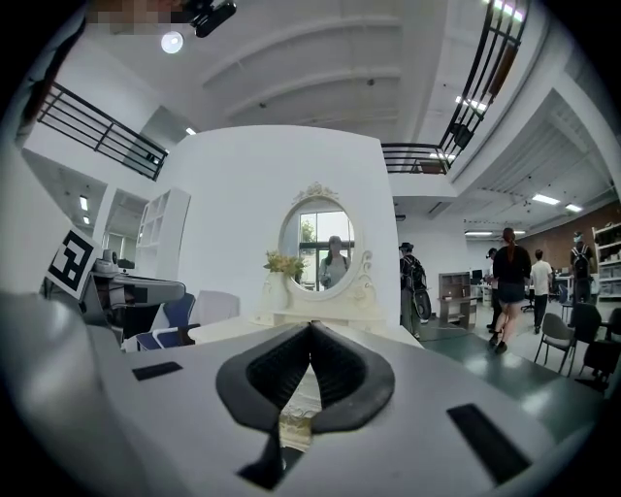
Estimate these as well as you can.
Point (322, 319) and point (283, 305): distance (centimeters)?
Around 21.9 cm
Which one is more distant from the lens: point (190, 183) or point (221, 259)?
Point (190, 183)
Which is the closer of the two, point (217, 215) or point (283, 305)?
Point (283, 305)
is point (314, 265) closer than 60 cm to the camera
Write 1 for yes and 0 for no.
0
checking depth order, point (322, 319) or point (218, 281) nearer the camera?
Point (322, 319)
